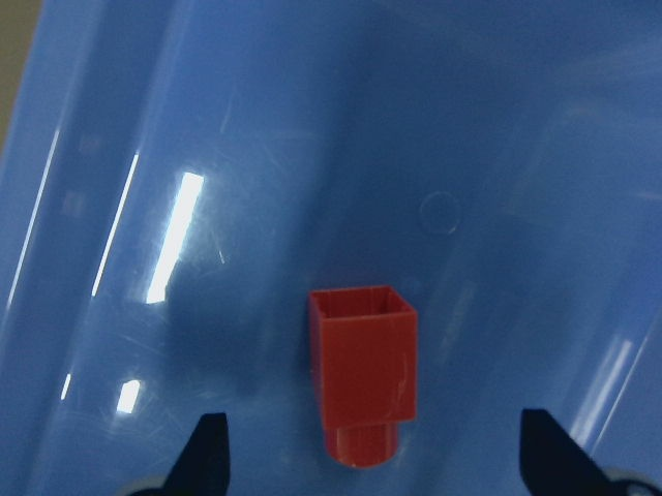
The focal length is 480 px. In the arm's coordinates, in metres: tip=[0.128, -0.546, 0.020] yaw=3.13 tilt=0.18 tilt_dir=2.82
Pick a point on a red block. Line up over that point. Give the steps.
Red block: at (365, 367)
Spot straight below the gripper: (371, 421)
Error right in the image ≈ -0.002 m
Error up in the image ≈ 0.021 m
Image right, in the arm's axes = (cos(yaw), sin(yaw)) = (cos(3.13), sin(3.13)) = (-1.000, 0.012)
Image up, in the arm's axes = (-sin(yaw), cos(yaw)) = (-0.012, -1.000)
Move = error right * image right + error up * image up = -0.002 * (-1.000, 0.012) + 0.021 * (-0.012, -1.000) = (0.002, -0.021) m
Goal = tip + move = (0.128, -0.546) + (0.002, -0.021) = (0.130, -0.567) m
Length of the move = sqrt(0.002^2 + (-0.021)^2) = 0.021 m
Already lined up (within 0.02 m)? 0.021 >= 0.02, so no
